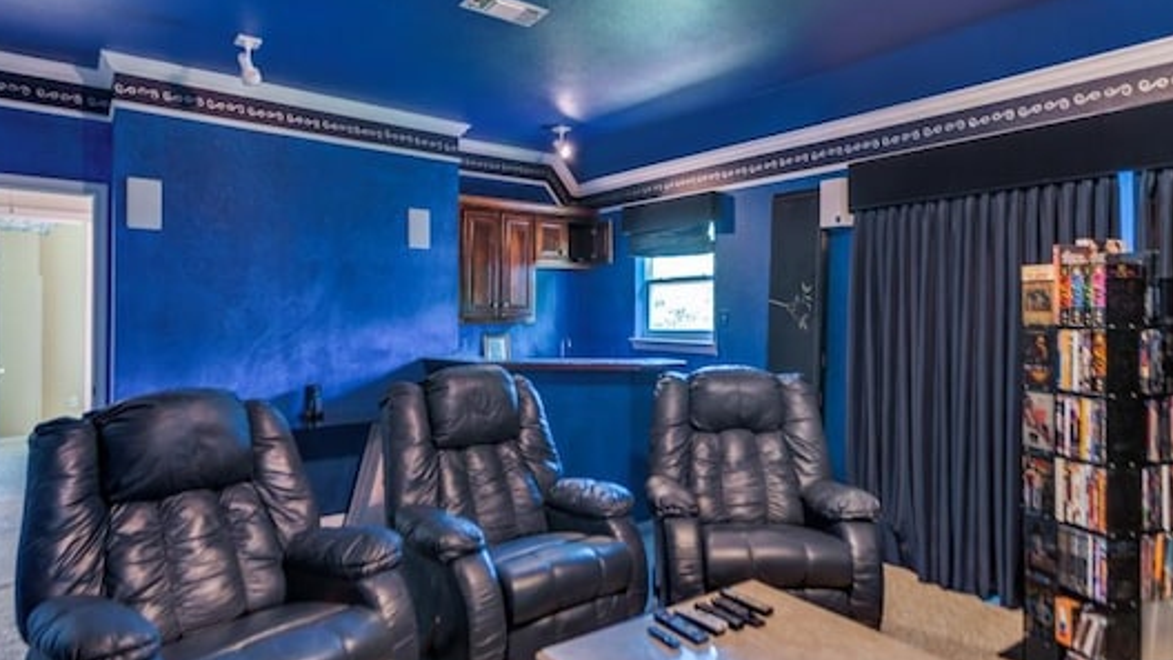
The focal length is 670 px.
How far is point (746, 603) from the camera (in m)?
2.234
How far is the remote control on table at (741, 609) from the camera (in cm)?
218.4
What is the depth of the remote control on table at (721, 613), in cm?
216.3
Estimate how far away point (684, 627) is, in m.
2.067
